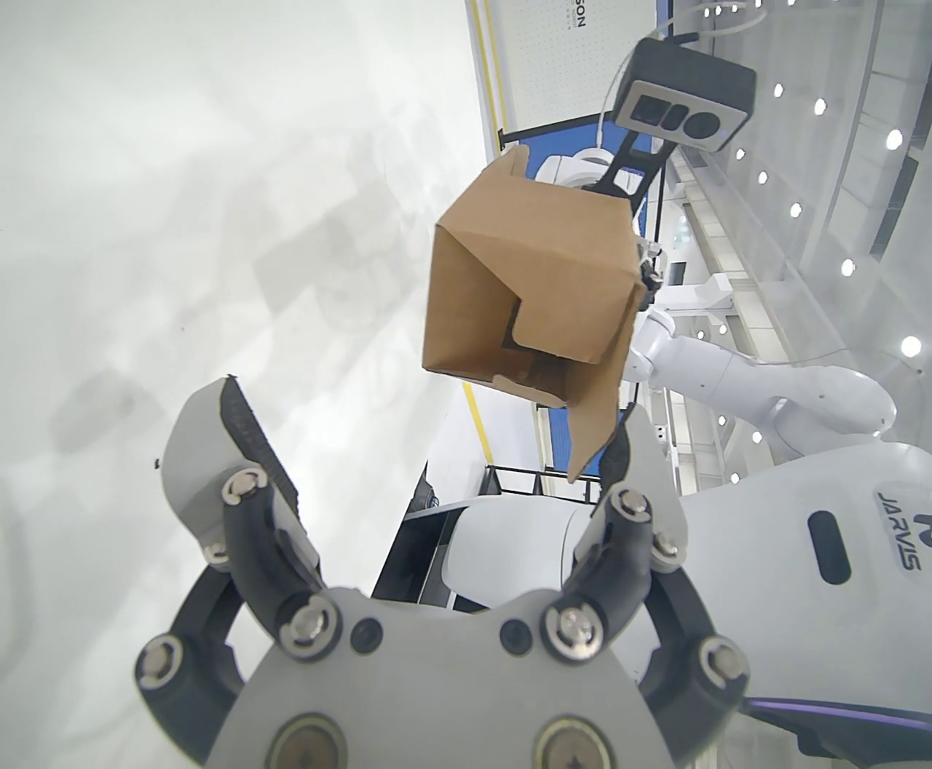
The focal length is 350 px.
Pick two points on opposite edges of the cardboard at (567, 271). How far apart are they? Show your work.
True span ≈ 11.7 cm
Edges: (483, 384), (623, 199)
Span in the image = √((623 − 483)² + (384 − 199)²) = 232 px
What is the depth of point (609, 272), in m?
0.128
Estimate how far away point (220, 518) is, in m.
0.077
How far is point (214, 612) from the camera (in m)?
0.073
